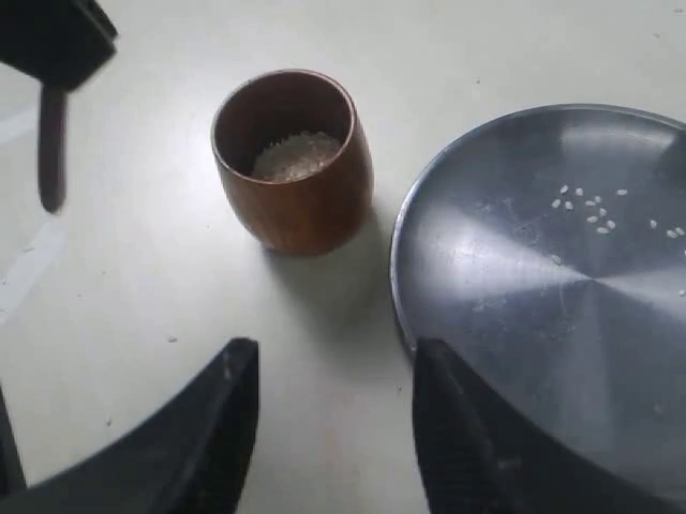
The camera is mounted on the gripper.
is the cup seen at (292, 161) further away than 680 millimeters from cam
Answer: Nope.
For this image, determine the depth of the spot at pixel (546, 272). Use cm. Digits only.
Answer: 27.1
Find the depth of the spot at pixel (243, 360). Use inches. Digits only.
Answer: 4.0
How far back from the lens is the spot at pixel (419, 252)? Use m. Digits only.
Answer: 0.275
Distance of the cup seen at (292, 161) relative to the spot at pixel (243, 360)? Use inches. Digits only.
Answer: 7.2
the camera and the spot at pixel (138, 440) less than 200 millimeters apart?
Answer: Yep.
